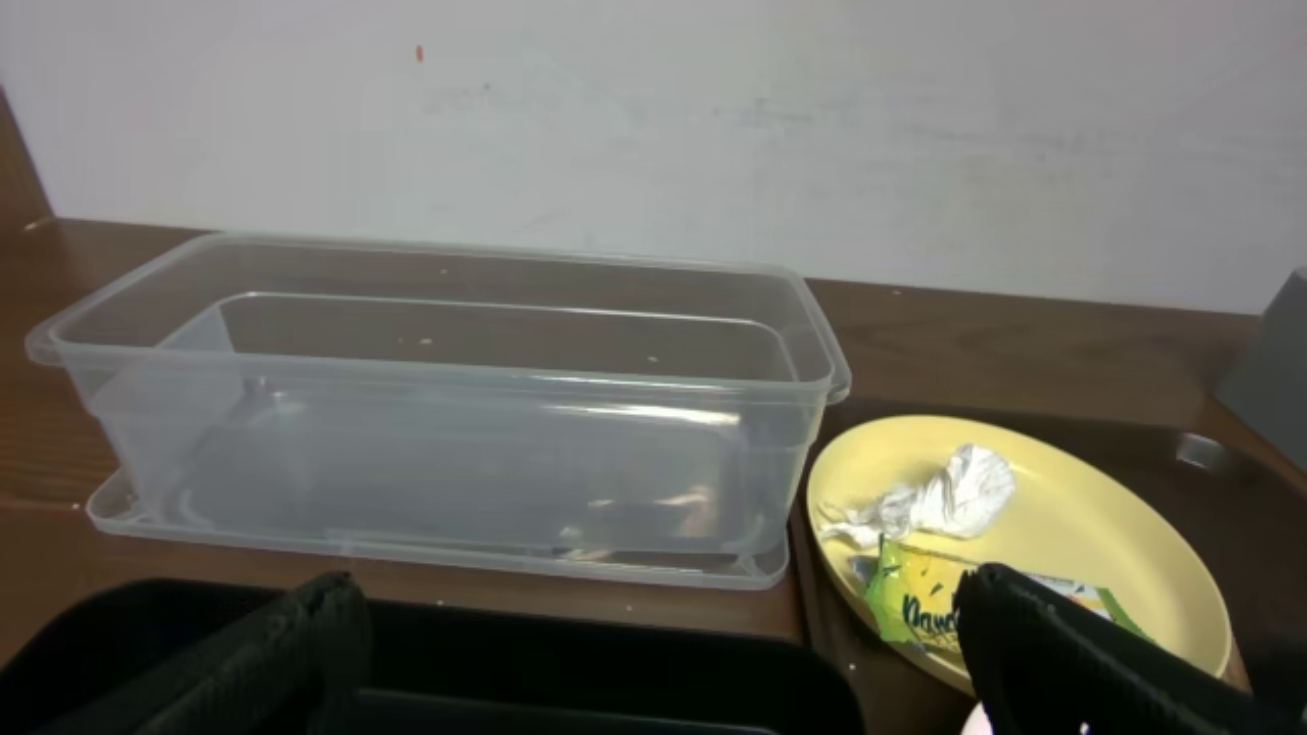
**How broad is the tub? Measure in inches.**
6.3 in.

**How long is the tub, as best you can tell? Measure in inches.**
11.4 in.

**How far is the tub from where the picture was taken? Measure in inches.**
10.4 in.

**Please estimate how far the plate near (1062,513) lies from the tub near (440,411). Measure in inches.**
12.7 in.

